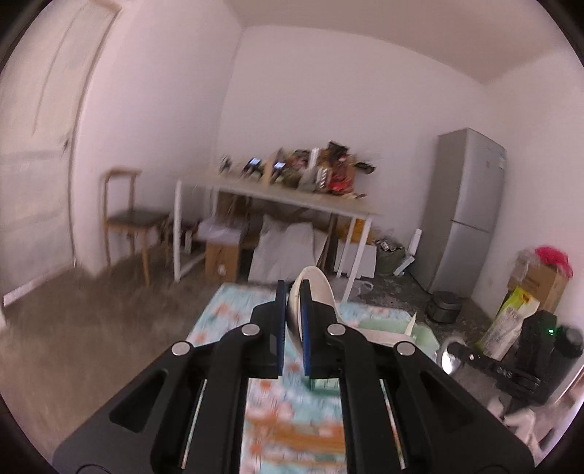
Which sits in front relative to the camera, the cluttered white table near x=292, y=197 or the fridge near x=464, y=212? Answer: the cluttered white table
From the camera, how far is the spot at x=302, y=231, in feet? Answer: ~5.5 ft
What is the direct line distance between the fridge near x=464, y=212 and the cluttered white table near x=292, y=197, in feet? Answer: ~5.2 ft
